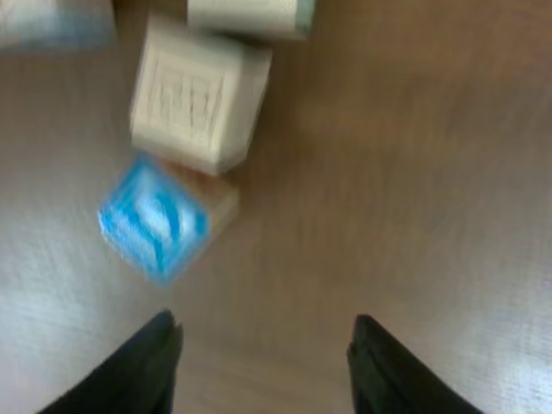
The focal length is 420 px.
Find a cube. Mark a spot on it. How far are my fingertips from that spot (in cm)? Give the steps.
Where the fingertips would meet: pixel (261, 335), depth ≈ 9.5 cm
Cube: pixel (202, 73), depth ≈ 11.4 cm
Forward = object depth − fingertip depth = 11.4 − 9.5 = 1.9 cm
Right of the fingertips ≈ -1.6 cm
Down from the fingertips ≈ -6.5 cm
Distance = √(forward² + right² + down²) = √(1.9² + (-1.6)² + (-6.5)²) = 7.0 cm
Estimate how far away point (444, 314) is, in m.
0.146
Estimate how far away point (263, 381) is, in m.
0.171
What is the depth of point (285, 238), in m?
0.153
